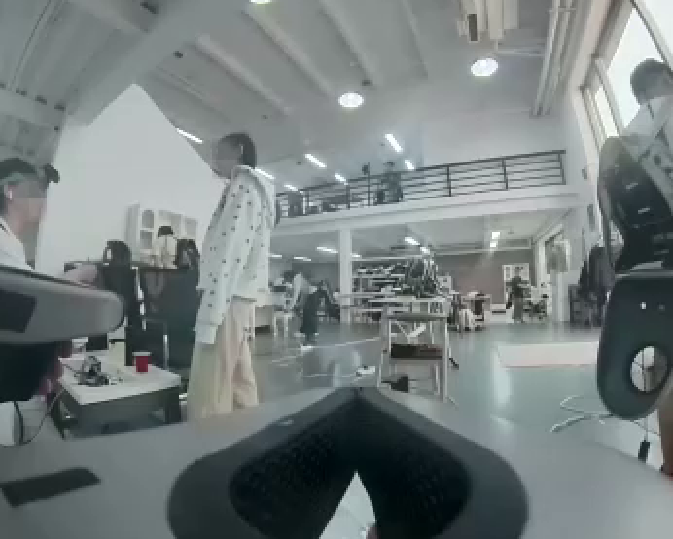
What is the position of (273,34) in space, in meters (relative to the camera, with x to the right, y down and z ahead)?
(-1.330, -4.542, 4.710)

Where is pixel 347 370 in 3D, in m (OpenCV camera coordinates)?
(0.099, 1.032, 2.942)

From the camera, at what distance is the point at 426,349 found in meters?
1.811

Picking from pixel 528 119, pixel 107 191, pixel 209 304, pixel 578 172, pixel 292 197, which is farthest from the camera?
pixel 292 197

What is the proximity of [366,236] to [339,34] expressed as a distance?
4.448 meters

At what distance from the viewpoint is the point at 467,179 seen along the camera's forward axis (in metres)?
5.591

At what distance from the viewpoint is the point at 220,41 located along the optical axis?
15.854 ft

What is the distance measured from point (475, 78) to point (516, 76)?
888mm

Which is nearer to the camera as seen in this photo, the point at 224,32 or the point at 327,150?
the point at 224,32

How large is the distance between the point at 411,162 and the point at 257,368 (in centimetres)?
562.6

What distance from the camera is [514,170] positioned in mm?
5140

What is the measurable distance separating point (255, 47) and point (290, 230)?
4344 millimetres

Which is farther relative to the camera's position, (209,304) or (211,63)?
(211,63)

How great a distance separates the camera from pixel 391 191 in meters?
6.527

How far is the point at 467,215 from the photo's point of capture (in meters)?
5.485

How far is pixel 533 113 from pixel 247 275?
6622mm

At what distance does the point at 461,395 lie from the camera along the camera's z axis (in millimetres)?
2016

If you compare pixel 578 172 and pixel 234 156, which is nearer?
pixel 234 156

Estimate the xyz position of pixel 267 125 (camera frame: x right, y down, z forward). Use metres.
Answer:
(-1.951, -3.910, 7.471)

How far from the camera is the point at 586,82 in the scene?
3.506 metres

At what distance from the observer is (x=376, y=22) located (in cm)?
441.6

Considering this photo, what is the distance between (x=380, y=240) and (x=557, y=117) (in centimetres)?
480.8

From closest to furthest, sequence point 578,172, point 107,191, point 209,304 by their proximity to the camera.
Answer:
point 209,304 < point 107,191 < point 578,172
